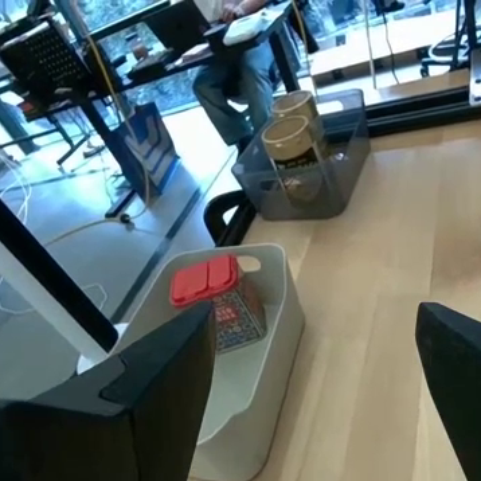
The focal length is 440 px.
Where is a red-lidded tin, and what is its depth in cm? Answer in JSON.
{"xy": [211, 281], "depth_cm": 39.3}
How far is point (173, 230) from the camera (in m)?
2.458
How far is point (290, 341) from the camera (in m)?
0.391
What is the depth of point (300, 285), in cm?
47.3
